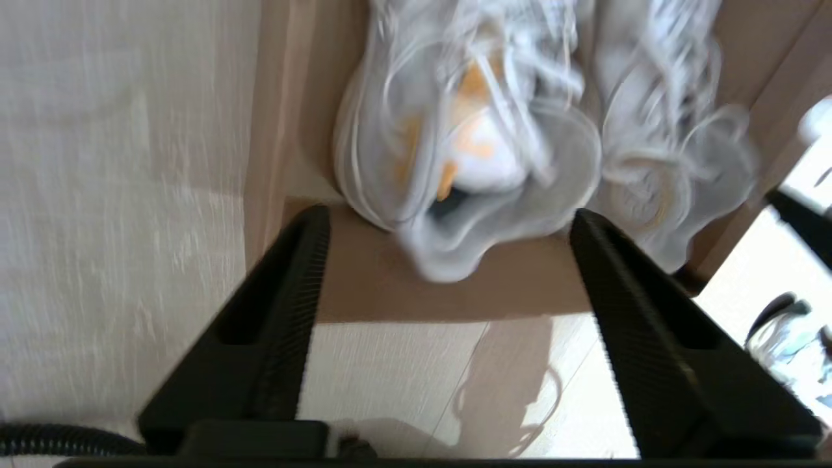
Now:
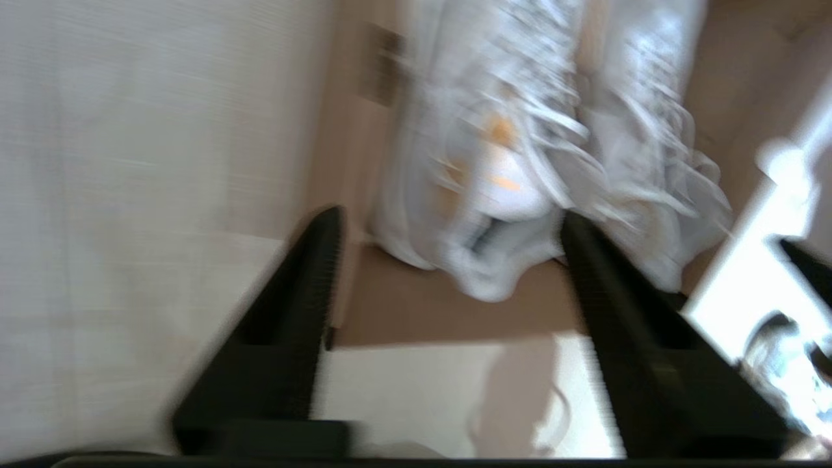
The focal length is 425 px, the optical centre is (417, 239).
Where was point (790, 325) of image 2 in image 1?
[804, 308]
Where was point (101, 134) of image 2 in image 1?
out of view
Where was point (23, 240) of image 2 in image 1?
out of view
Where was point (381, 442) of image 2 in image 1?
[357, 419]
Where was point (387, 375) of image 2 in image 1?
[363, 349]
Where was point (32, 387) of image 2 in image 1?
out of view
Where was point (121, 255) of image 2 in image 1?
[32, 204]
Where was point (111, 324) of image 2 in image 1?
[30, 285]
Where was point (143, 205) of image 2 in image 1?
[54, 145]
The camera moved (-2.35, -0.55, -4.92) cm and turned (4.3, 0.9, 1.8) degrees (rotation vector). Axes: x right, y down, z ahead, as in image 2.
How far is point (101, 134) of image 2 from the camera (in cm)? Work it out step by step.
Same point in image 1: out of view, so can't triangulate
Depth ≈ 25.9 cm
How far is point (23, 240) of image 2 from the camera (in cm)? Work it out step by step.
Same point in image 1: out of view, so can't triangulate
Depth ≈ 26.5 cm
